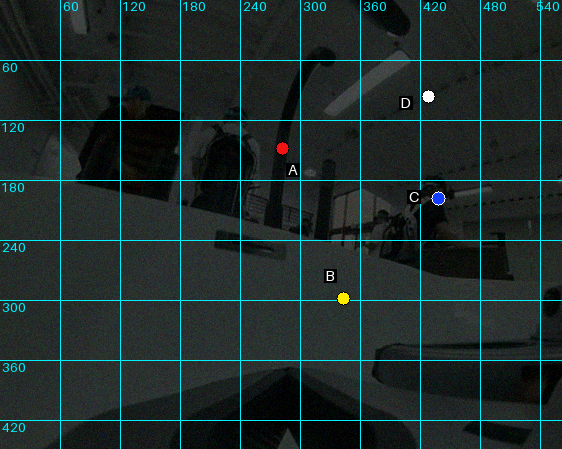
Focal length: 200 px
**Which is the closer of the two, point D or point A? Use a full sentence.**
For point D versus point A, closer to the camera is point A.

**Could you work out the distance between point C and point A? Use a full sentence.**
From point C to point A it is 151.7 centimetres.

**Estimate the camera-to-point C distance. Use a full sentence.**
In camera coordinates, point C has a depth of 133.3 centimetres.

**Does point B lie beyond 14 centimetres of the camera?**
yes

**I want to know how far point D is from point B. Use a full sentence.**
In the real scene, point D and point B are separated by 290.6 centimetres, point to point.

